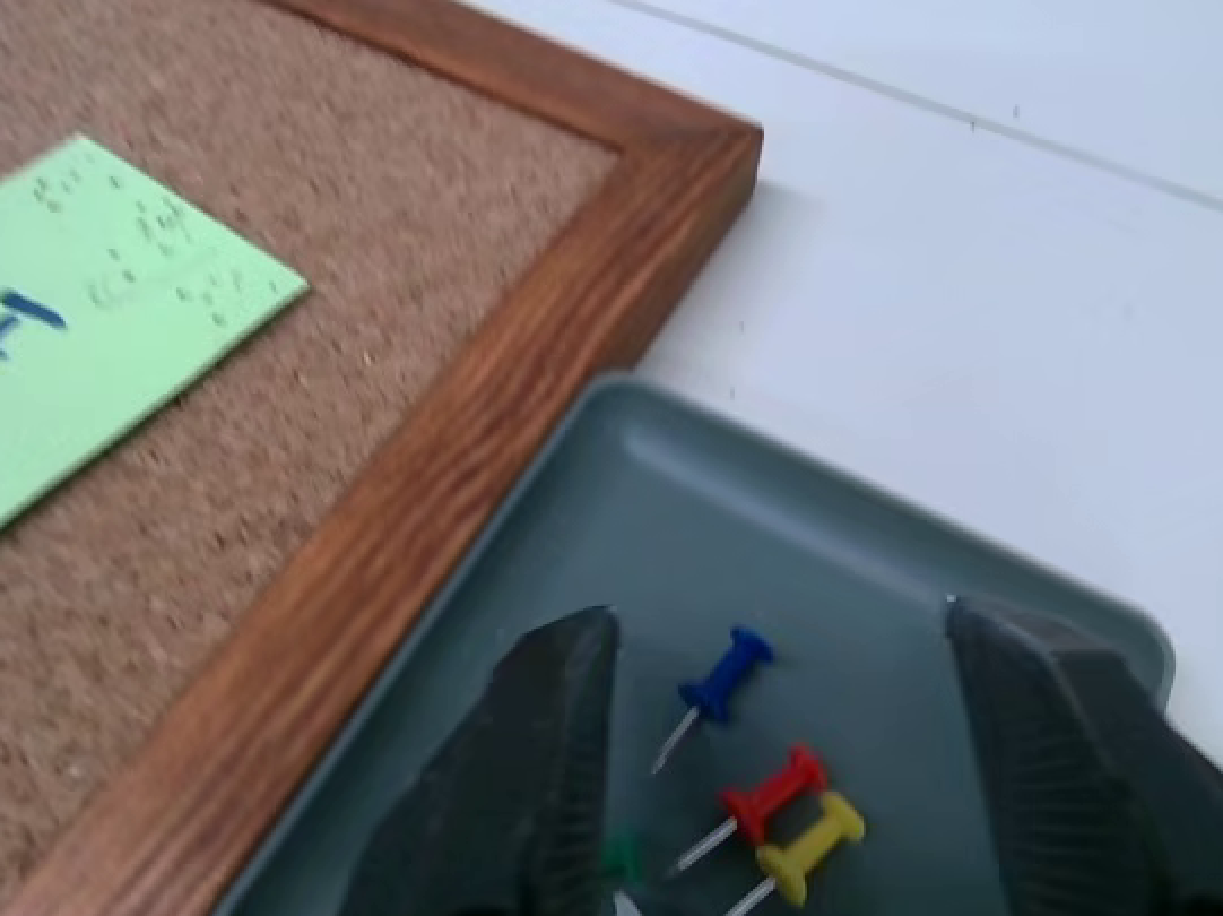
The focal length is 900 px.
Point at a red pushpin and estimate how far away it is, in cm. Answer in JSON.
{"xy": [751, 808], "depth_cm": 11.6}
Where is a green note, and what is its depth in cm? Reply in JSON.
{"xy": [118, 290], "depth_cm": 13.0}
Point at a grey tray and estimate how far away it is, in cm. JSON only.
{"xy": [656, 514], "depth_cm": 13.6}
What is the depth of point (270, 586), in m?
0.111
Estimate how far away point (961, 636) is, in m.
0.110
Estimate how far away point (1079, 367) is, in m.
0.169
